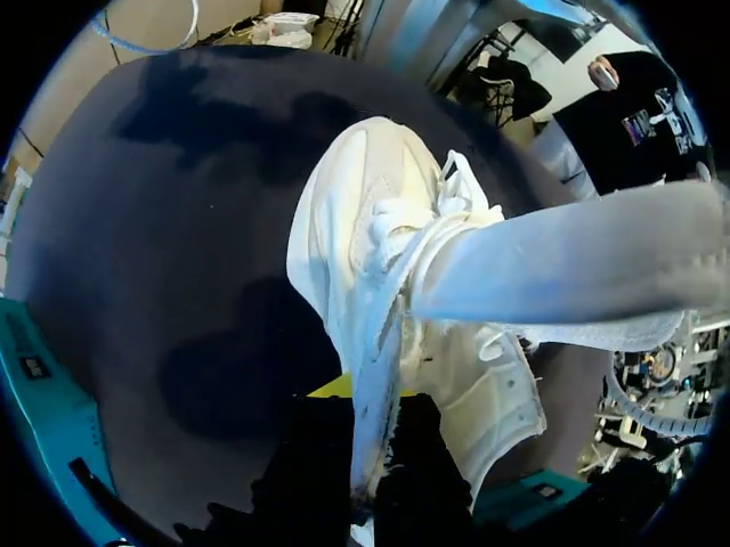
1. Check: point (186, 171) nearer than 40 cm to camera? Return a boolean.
True
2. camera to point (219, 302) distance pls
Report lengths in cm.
About 20.0 cm.
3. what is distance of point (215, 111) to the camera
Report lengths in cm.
About 22.6 cm.
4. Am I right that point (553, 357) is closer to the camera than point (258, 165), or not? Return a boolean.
False
